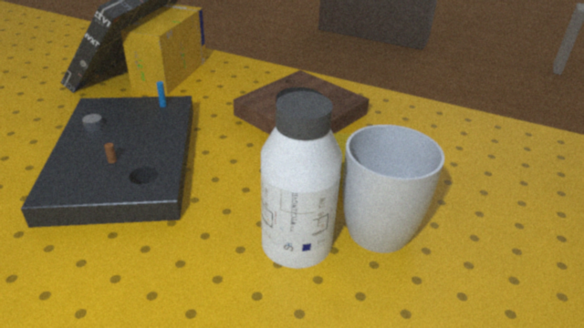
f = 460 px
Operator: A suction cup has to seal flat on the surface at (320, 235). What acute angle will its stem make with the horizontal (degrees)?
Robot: 0
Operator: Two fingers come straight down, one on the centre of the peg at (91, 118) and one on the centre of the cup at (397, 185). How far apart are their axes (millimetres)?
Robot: 240
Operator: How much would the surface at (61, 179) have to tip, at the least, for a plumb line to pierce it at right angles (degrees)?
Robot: 0
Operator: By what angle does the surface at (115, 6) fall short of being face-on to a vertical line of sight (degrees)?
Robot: 38
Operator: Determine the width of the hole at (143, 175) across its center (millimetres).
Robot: 20
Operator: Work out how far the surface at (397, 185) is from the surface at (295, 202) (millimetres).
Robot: 57
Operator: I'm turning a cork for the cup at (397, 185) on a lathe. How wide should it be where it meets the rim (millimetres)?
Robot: 55
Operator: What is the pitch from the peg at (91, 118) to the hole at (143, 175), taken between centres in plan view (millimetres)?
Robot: 84
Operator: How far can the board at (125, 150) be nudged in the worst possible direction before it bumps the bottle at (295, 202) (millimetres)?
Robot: 59
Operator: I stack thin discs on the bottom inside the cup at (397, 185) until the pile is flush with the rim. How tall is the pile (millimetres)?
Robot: 58
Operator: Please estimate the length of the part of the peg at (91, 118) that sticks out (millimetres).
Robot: 8
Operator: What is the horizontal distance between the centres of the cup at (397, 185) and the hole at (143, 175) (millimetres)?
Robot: 168
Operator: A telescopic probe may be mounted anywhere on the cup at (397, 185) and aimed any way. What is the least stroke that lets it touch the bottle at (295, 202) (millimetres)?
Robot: 5
